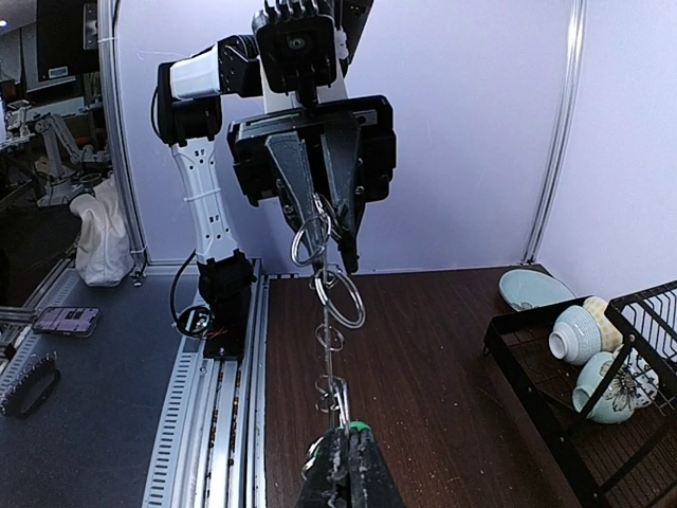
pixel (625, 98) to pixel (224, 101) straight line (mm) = 816
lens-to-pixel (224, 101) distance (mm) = 629
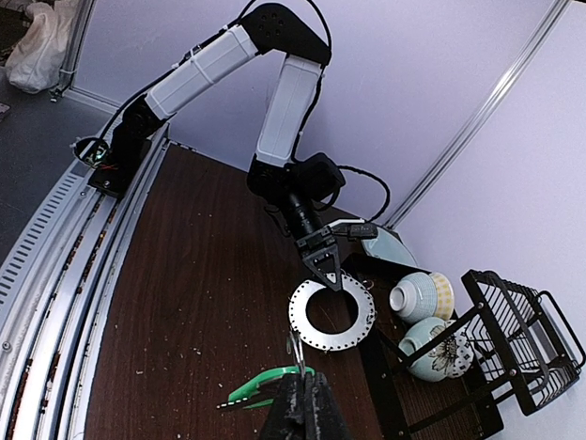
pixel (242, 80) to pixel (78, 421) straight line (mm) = 700
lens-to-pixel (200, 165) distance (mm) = 677
